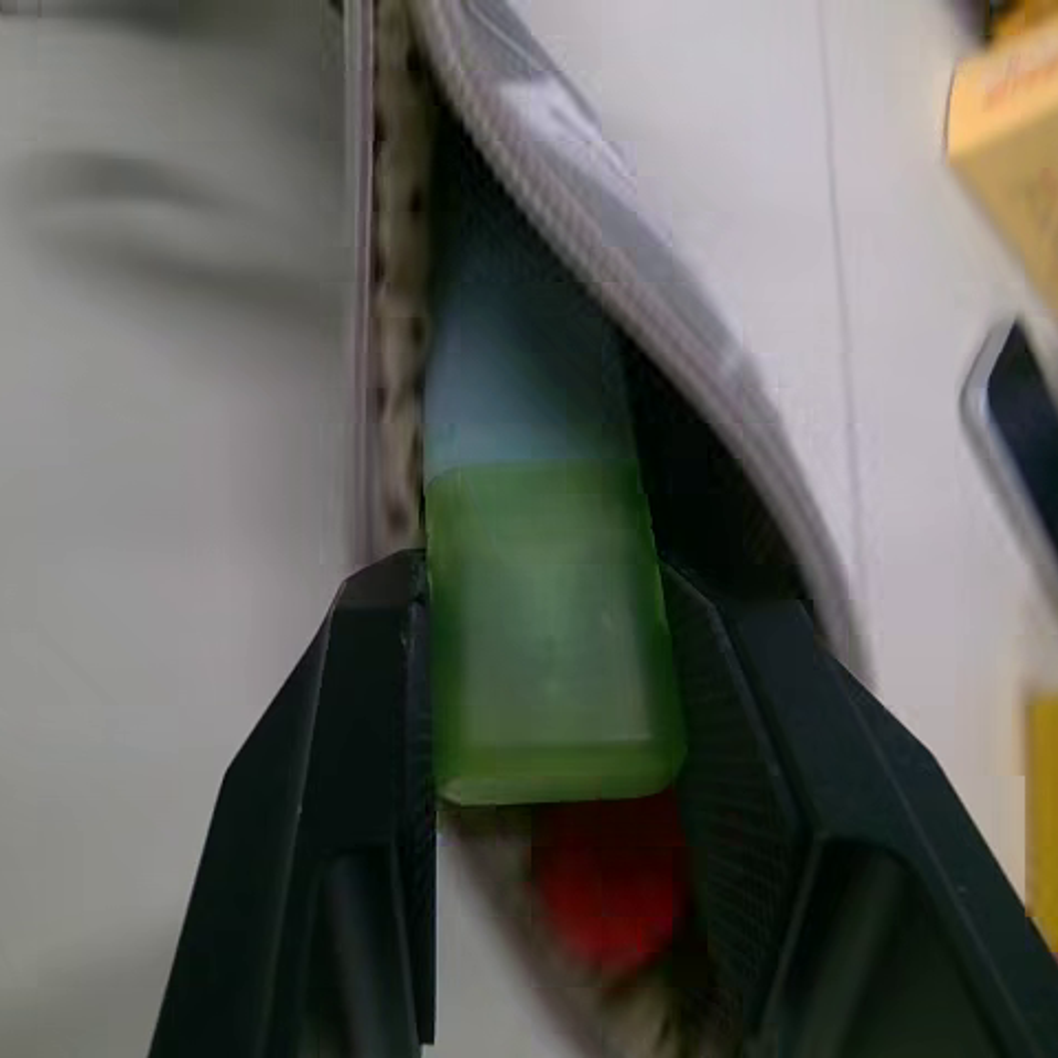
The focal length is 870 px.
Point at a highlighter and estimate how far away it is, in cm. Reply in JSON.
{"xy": [547, 596], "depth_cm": 8.9}
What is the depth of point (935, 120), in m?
0.394
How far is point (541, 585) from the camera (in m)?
0.090
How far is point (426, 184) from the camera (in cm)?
11.0
